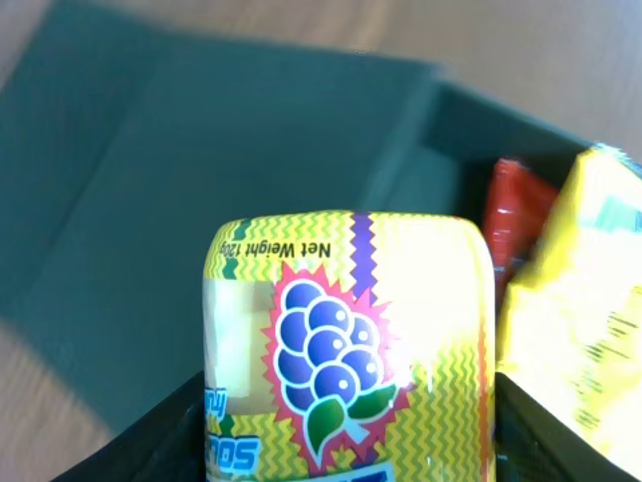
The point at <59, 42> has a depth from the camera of 10.9 in.
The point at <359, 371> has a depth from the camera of 2.4 in.
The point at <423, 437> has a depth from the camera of 2.5 in.
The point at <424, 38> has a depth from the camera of 10.3 in.
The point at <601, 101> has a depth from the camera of 9.8 in.
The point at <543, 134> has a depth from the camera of 7.1 in.
